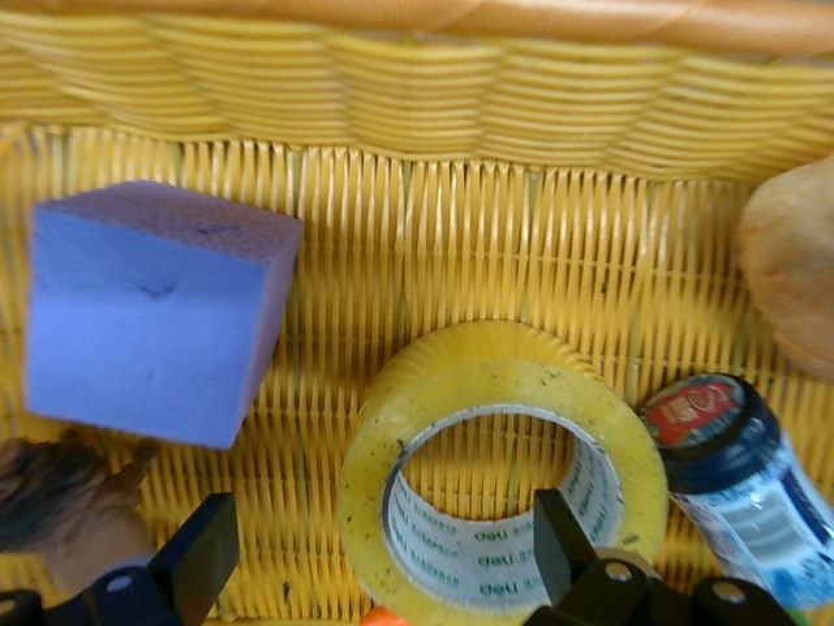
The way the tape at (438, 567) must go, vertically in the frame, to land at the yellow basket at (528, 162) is up.
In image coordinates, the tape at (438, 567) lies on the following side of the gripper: right.
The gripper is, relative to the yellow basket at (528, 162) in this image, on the left.
